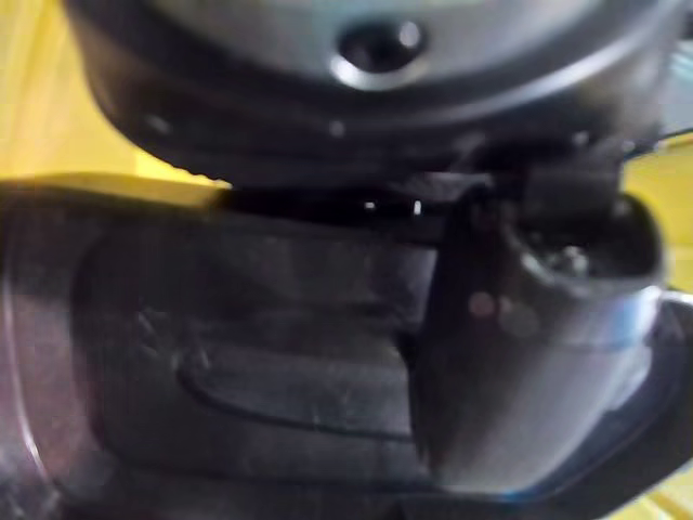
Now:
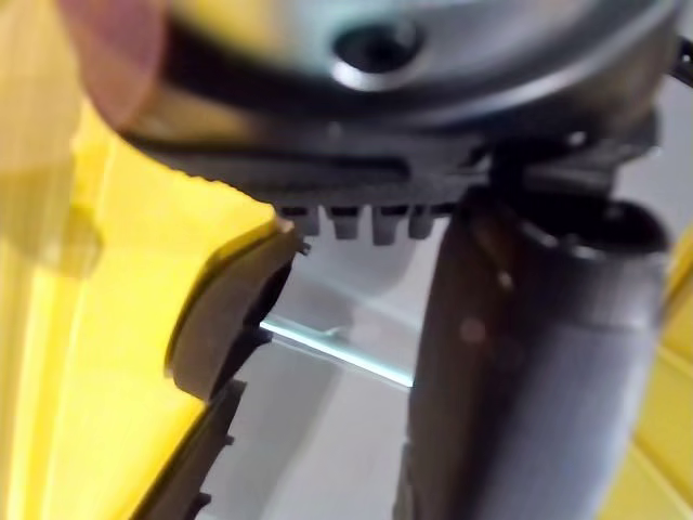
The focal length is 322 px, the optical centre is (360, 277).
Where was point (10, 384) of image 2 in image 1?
out of view
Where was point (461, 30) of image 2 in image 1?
moved
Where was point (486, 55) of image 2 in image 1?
moved
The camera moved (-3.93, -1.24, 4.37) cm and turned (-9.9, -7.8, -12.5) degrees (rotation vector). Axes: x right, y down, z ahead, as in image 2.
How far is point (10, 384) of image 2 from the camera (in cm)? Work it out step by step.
Same point in image 1: out of view, so can't triangulate
Estimated depth ≈ 11.8 cm
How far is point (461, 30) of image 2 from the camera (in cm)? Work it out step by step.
Same point in image 1: it moved, so can't triangulate
Estimated depth ≈ 4.0 cm
